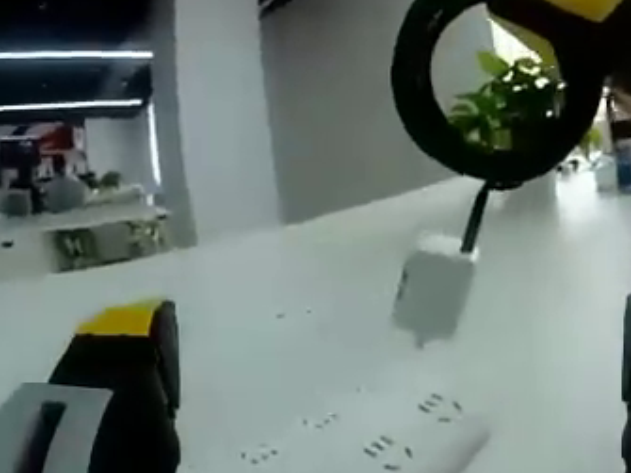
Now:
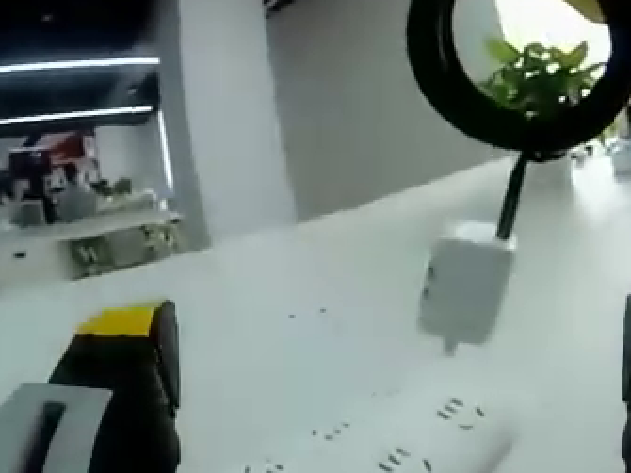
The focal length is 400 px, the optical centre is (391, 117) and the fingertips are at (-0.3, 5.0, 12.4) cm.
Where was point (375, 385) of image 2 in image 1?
[356, 381]
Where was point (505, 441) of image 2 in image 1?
[482, 434]
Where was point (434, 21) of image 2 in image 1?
[414, 71]
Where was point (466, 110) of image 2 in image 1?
[440, 142]
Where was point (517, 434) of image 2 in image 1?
[492, 427]
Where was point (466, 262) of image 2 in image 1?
[435, 272]
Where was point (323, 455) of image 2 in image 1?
[313, 441]
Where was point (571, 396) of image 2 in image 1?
[543, 395]
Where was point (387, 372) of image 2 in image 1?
[364, 369]
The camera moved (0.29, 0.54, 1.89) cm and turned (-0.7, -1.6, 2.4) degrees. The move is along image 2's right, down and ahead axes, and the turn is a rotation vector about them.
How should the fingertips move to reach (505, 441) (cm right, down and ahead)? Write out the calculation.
Match in image 1: (482, 434)
Lens distortion: too large to triangulate
Estimated depth ≈ 14.5 cm
Right of the camera ≈ 5.8 cm
Down from the camera ≈ 16.3 cm
From the fingertips = (right, down, depth) − fingertips = (5.8, 16.3, 14.5) − (-0.3, 5.0, 12.4) = (6.1, 11.3, 2.1) cm
Is that point where the fingertips would close? no
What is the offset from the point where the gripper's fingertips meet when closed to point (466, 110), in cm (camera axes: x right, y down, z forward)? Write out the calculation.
Match in image 1: (440, 142)
Lens distortion: too large to triangulate
Estimated depth ≈ 15.5 cm
Right of the camera = (x − centre x) × depth ÷ focal length = (466 − 391) × 15.5 ÷ 400 = 2.9 cm
Down from the camera = (y − centre y) × depth ÷ focal length = (110 − 117) × 15.5 ÷ 400 = -0.3 cm
From the fingertips = (right, down, depth) − fingertips = (2.9, -0.3, 15.5) − (-0.3, 5.0, 12.4) = (3.2, -5.3, 3.1) cm
Is that point where the fingertips would close? no
